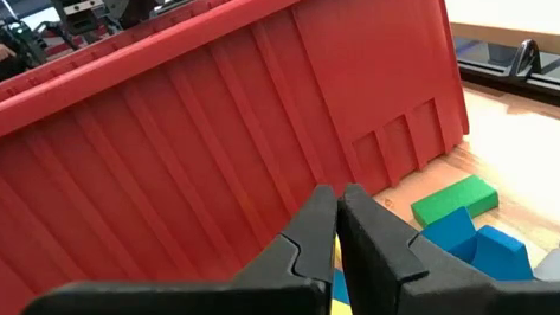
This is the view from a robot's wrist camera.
The spot at (360, 70) lies at roughly 292 millimeters from the camera.
Seen from the camera, the spot at (277, 91) lies at a depth of 271 millimeters.
The distance of the spot at (360, 70) from the spot at (25, 236) is about 248 millimeters.
Depth-wise, of the spot at (178, 100) and the spot at (75, 98), the nearer is the spot at (75, 98).
The distance between the lens and the spot at (25, 236) is 244 millimeters.
From where the picture was taken, the spot at (373, 20) is about 280 millimeters away.
